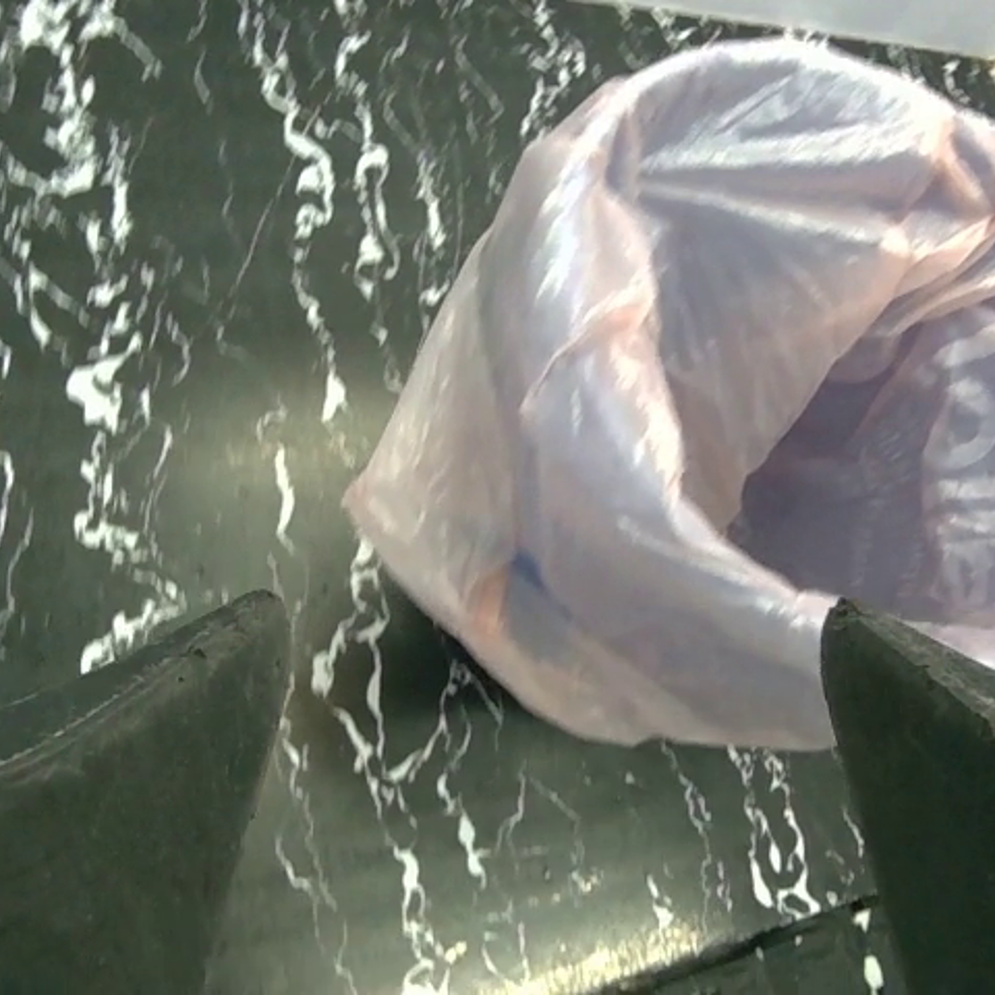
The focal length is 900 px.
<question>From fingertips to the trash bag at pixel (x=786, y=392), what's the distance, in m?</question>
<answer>0.28 m from the fingertips.</answer>
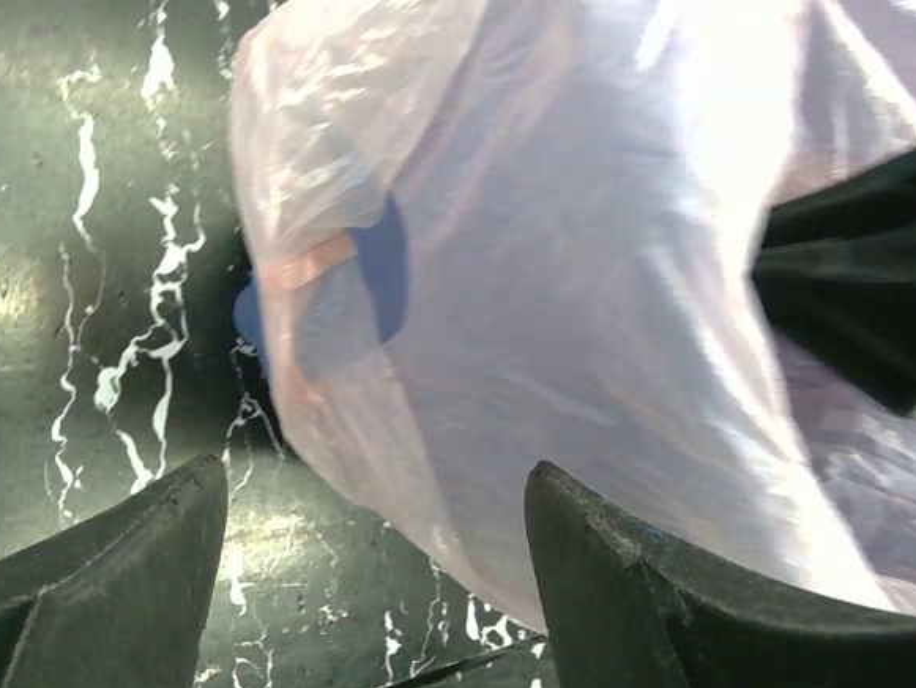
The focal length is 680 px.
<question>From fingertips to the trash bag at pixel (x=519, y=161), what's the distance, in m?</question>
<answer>0.07 m from the fingertips.</answer>
